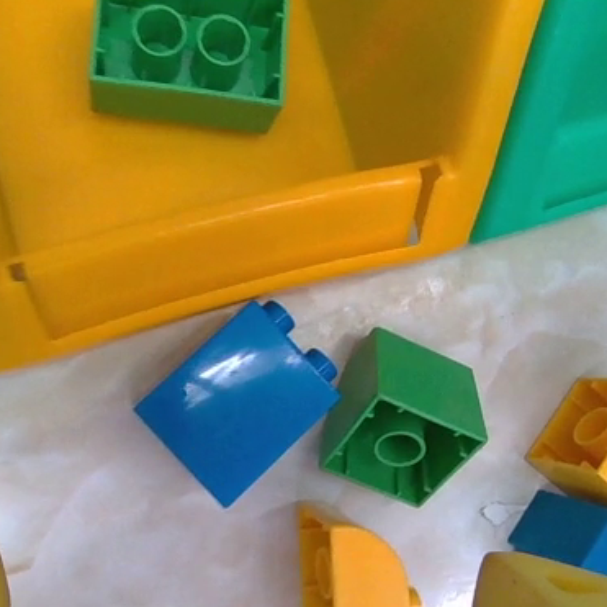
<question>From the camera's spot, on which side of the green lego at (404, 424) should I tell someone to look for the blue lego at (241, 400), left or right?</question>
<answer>Left</answer>
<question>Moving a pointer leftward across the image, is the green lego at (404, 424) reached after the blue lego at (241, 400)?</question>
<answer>No</answer>
